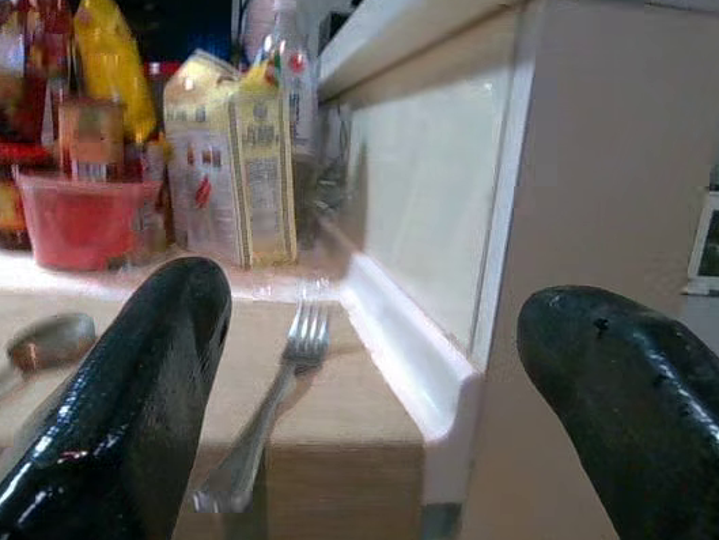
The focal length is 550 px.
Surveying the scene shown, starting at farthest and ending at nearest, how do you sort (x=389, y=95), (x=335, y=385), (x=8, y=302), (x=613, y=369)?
(x=389, y=95) > (x=8, y=302) > (x=335, y=385) > (x=613, y=369)

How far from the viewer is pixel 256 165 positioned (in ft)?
1.87

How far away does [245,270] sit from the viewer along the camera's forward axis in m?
0.58

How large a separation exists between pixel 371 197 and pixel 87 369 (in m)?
0.47

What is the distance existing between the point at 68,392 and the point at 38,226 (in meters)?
0.52

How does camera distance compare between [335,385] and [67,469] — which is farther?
[335,385]

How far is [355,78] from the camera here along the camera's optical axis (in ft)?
1.83

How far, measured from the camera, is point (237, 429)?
0.853ft

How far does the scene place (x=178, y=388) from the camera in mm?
76

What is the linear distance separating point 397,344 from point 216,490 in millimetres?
169

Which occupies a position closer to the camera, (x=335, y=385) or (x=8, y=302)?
(x=335, y=385)

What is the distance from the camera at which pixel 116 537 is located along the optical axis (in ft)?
0.19

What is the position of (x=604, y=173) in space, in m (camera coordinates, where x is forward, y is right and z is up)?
(0.252, 0.111, 0.044)

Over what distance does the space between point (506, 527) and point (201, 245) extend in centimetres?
44.6

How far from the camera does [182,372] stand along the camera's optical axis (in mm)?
79

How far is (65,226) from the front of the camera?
0.50 meters

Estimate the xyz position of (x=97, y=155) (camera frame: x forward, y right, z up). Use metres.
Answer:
(0.527, -0.259, 0.113)

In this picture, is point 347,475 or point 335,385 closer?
point 347,475

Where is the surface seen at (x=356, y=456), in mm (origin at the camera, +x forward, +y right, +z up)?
(263, -2, -90)

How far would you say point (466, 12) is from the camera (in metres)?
0.28

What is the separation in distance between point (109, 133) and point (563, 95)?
447 millimetres

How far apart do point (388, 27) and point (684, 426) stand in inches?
12.70

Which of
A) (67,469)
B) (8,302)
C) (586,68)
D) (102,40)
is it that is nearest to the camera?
(67,469)
